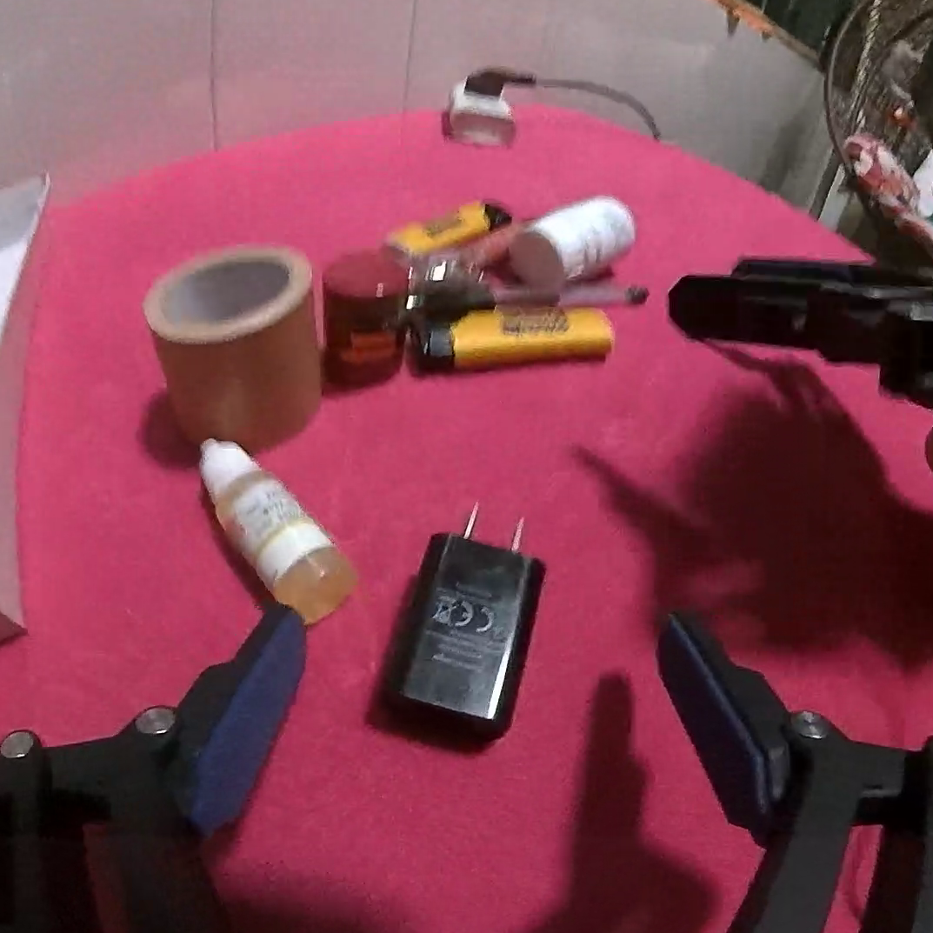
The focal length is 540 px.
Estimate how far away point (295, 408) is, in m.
0.160
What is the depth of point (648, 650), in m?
0.139
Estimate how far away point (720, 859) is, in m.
0.102
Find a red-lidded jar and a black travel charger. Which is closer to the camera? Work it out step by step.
Red-lidded jar: pixel (363, 287), depth ≈ 15.8 cm
Black travel charger: pixel (465, 628), depth ≈ 11.5 cm
Depths: 11.5 < 15.8
Closer: black travel charger
